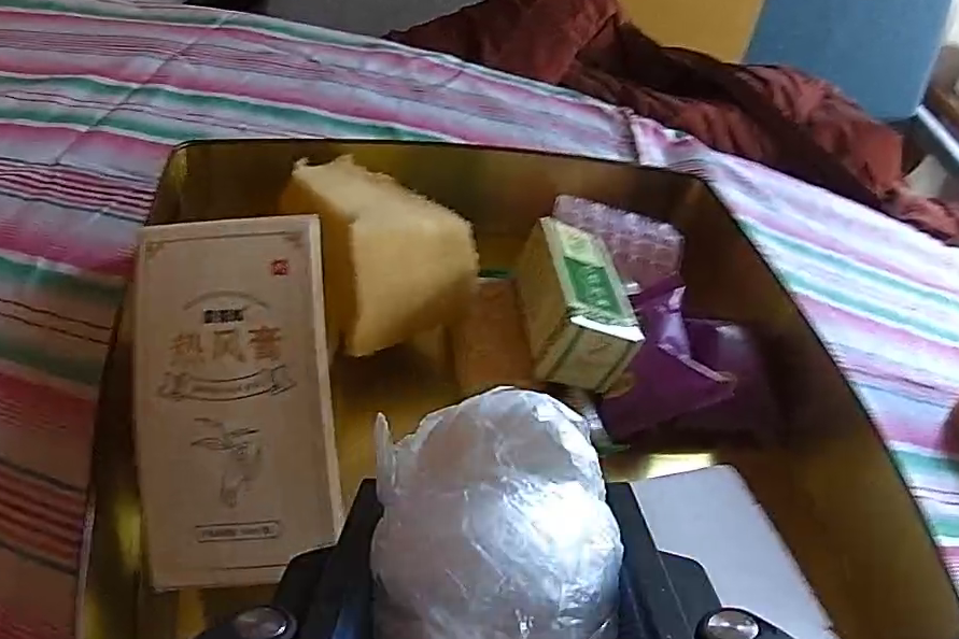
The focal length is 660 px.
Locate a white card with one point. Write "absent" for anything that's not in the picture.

column 734, row 551

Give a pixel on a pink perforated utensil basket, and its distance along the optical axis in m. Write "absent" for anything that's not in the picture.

absent

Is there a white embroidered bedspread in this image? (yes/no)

No.

